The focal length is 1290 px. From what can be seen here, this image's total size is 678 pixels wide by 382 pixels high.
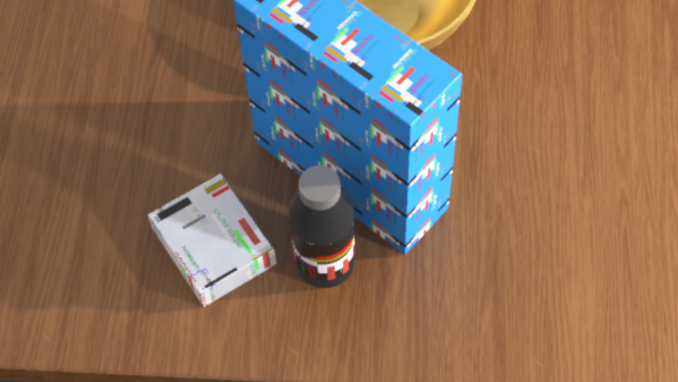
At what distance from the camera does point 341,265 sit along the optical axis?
3.329ft

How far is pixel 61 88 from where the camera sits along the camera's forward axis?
3.738 feet

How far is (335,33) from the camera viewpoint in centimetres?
91.6

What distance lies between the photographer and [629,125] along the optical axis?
1108 millimetres

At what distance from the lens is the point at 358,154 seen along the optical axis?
97.5 centimetres

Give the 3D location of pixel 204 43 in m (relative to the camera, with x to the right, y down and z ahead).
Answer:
(-0.120, -0.131, 1.159)

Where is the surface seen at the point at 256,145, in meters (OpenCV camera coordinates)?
(-0.070, -0.039, 1.107)

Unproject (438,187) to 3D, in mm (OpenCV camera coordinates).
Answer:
(78, -3, 1016)

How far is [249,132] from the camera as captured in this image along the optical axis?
111.4cm

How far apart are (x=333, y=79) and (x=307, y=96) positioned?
5.7cm

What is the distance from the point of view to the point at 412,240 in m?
1.047

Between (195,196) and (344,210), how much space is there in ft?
0.501

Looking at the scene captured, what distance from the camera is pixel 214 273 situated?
3.348 ft

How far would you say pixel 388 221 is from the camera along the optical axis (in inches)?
40.43
